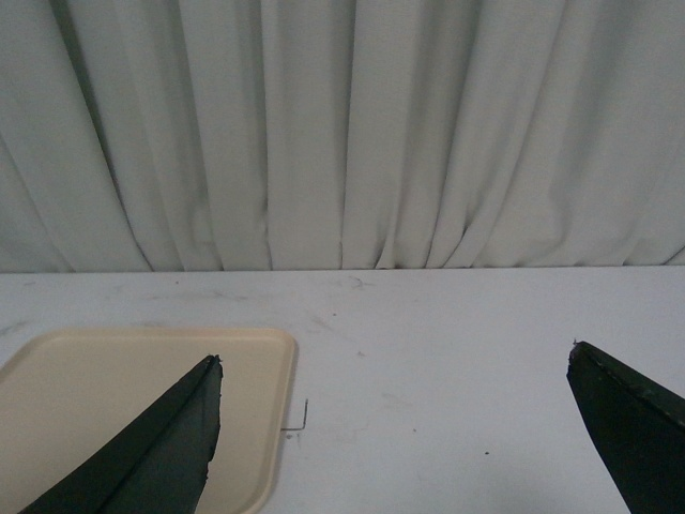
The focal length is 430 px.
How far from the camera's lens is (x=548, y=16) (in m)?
0.417

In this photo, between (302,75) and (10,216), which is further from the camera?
(10,216)

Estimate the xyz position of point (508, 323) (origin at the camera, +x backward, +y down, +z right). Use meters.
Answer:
(-0.529, 0.077, 0.207)

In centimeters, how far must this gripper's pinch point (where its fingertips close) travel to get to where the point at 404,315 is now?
44.9

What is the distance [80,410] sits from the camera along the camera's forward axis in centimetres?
40.7

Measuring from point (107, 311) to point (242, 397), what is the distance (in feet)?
0.815

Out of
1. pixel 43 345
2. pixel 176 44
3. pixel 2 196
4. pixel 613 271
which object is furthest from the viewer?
pixel 613 271

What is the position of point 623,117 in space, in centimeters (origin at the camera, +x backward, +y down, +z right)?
(-48.7, -16.7, 32.4)

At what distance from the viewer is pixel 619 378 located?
82 mm

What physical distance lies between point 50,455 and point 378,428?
0.287 meters

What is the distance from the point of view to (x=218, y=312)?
0.545 meters

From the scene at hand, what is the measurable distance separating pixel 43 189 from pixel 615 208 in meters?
0.743

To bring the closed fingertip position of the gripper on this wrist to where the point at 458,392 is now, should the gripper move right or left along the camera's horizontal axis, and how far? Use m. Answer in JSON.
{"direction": "right", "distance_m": 0.110}

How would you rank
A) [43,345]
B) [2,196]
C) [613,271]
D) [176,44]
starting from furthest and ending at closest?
[613,271], [2,196], [43,345], [176,44]

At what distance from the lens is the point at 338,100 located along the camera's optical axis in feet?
1.570

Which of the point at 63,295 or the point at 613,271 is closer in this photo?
the point at 63,295

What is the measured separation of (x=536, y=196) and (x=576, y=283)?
0.514 feet

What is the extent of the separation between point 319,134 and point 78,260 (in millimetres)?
400

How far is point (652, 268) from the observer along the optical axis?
64.9cm

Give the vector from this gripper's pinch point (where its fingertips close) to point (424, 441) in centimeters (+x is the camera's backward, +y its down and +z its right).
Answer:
(-28.0, 13.8, 6.5)

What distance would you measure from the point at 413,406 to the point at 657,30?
457 mm

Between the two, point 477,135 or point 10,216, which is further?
point 10,216

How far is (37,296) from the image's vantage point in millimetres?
573

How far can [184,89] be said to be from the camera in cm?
47.2

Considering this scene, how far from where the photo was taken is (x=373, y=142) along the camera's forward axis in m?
0.492

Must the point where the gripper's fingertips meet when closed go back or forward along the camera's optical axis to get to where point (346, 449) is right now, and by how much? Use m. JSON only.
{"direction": "forward", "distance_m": 0.272}

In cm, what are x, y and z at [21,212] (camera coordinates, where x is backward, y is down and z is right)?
(-56.1, -6.6, -42.7)
